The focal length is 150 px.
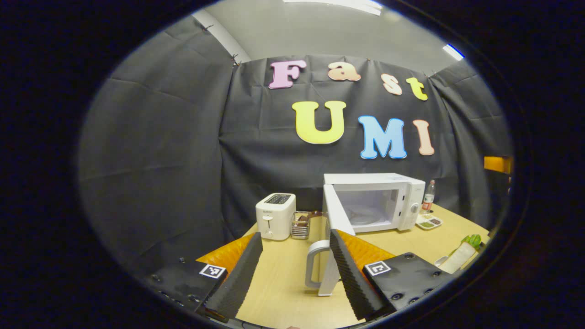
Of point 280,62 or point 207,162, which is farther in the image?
point 280,62

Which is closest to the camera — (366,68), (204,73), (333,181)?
(333,181)

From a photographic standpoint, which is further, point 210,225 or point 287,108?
point 287,108

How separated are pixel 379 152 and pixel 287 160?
600 millimetres

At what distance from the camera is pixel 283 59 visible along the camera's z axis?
970 mm

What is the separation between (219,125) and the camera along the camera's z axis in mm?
905

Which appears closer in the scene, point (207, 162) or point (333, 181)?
point (333, 181)

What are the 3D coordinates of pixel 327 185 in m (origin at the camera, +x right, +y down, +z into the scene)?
(0.129, 0.079, 0.533)

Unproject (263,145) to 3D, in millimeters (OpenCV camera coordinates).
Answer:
(-187, -148, 902)

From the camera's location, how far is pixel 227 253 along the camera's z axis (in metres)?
0.090

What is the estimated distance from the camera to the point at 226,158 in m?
0.932

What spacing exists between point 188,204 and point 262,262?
20.67 inches

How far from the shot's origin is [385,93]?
0.828m

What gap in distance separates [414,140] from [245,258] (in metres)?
1.201

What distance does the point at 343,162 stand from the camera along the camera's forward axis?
0.855 m

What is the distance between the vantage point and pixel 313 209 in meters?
0.878

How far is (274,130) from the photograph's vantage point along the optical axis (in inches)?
35.42

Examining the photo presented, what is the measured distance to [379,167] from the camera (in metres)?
0.824

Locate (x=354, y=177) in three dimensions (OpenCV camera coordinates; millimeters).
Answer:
(288, 60, 631)

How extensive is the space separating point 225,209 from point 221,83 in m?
1.102

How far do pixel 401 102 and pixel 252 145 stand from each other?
119.6 centimetres

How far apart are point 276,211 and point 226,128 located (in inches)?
30.00

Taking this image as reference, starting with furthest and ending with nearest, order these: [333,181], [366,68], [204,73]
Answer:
1. [366,68]
2. [204,73]
3. [333,181]
